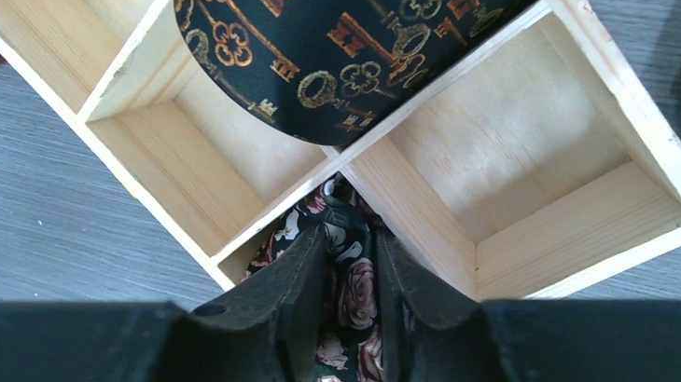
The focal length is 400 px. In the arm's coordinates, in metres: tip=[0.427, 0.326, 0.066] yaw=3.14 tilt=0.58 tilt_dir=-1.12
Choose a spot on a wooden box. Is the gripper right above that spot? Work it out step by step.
Wooden box: pixel (525, 172)
Spot straight below the gripper: (347, 235)
Offset right in the image ≈ 0.065 m
Offset up in the image ≈ 0.015 m
Image right, in the arm's axes = (cos(yaw), sin(yaw)) = (cos(3.14), sin(3.14)) = (-1.000, 0.002)
Image up, in the arm's axes = (-sin(yaw), cos(yaw)) = (-0.002, -1.000)
Move = offset right × image right + offset up × image up = 0.065 × (-1.000, 0.002) + 0.015 × (-0.002, -1.000) = (-0.065, -0.015) m
Goal = tip + move = (0.427, 0.326) + (-0.065, -0.015) = (0.362, 0.311) m
Length of the move = √((-0.065)² + (-0.015)²) = 0.067 m
Lined up (within 0.02 m)? 0.067 ≥ 0.02, so no
